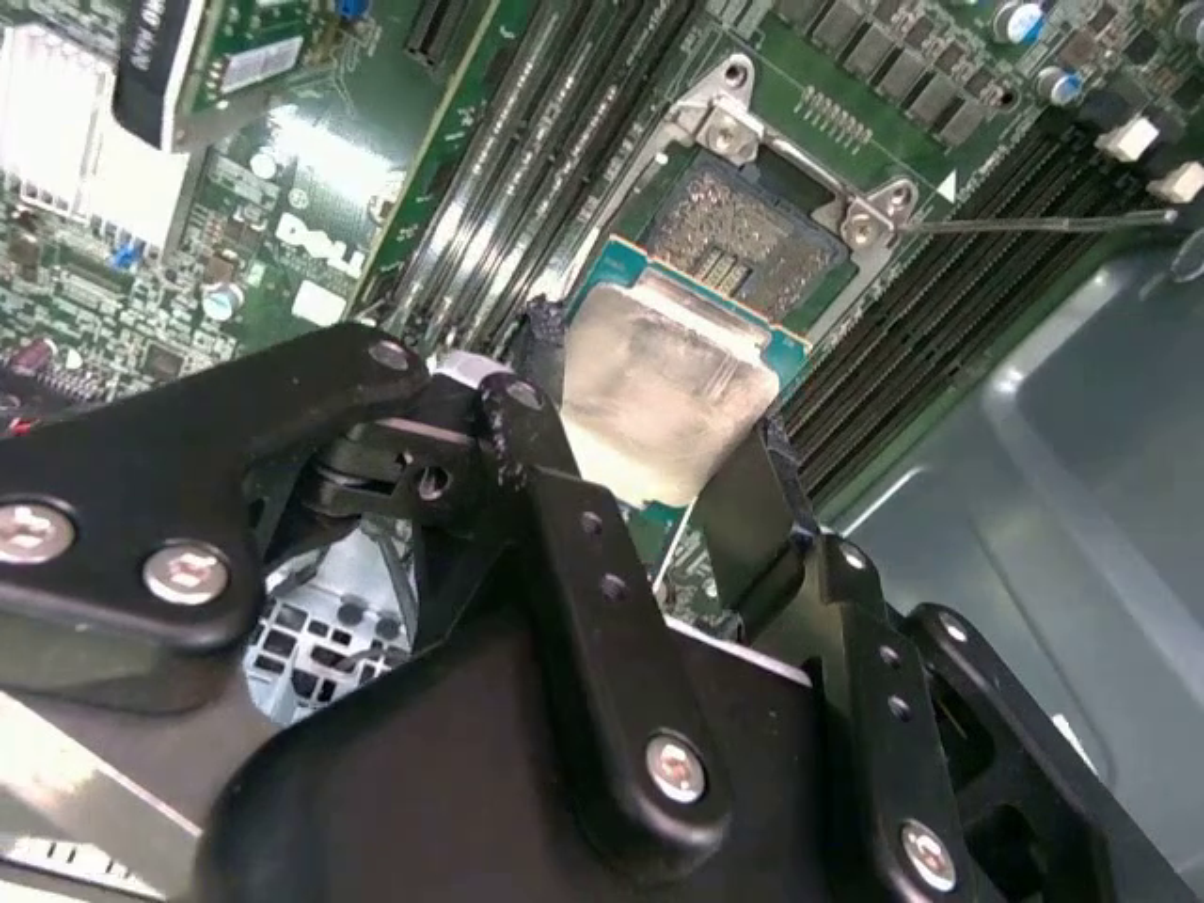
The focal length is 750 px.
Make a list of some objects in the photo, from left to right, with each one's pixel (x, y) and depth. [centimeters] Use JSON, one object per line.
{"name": "white connector", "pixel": [63, 147], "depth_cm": 18.7}
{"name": "green expansion card", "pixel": [187, 185], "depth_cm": 19.5}
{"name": "blue capacitor", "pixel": [221, 303], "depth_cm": 21.7}
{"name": "metal CPU socket", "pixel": [738, 239], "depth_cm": 20.4}
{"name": "blue capacitor", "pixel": [1060, 87], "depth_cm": 17.8}
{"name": "white connector", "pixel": [1137, 136], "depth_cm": 17.4}
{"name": "white connector", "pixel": [1180, 187], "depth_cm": 18.0}

